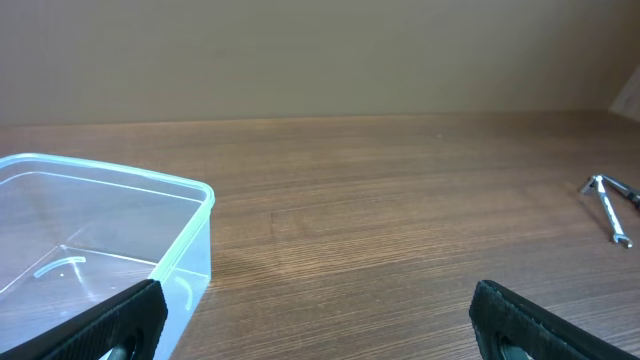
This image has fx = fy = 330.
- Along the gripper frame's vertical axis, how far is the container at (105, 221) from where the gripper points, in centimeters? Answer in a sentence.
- It's 8.8 cm down in the gripper's frame.
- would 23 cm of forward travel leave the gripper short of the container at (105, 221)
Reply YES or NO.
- NO.
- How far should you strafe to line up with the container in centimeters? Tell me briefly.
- Looks like 19.4 cm left.
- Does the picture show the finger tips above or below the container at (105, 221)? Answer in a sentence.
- In the picture, the finger tips are below the container at (105, 221).
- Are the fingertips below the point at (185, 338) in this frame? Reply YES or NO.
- NO.
